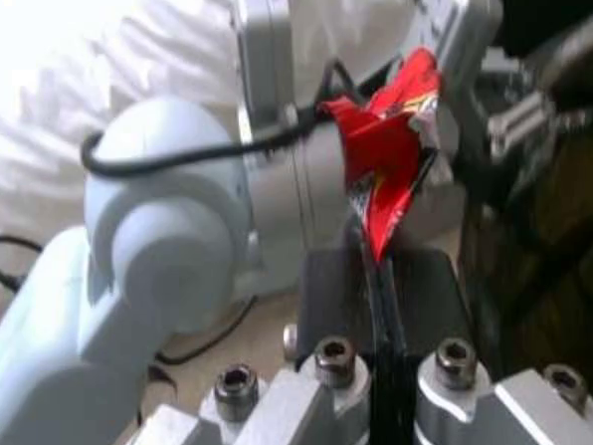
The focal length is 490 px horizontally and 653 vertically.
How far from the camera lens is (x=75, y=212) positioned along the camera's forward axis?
0.76 meters

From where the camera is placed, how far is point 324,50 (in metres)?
0.67

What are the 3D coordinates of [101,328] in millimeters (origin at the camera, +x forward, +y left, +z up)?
(296, 116, -48)

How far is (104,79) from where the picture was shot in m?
0.67

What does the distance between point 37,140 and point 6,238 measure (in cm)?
15.5

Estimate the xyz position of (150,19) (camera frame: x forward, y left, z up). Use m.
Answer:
(0.646, 0.189, 0.199)

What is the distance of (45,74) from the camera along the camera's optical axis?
2.213 ft

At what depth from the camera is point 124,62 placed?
26.13 inches

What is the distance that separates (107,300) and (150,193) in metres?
0.06

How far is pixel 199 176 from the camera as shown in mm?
279

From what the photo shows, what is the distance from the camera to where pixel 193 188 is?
279mm

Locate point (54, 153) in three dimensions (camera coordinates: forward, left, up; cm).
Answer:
(71.3, 34.6, 7.4)

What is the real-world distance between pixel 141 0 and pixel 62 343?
438 millimetres

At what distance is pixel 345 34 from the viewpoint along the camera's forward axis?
65.4 cm

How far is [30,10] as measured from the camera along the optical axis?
26.18 inches
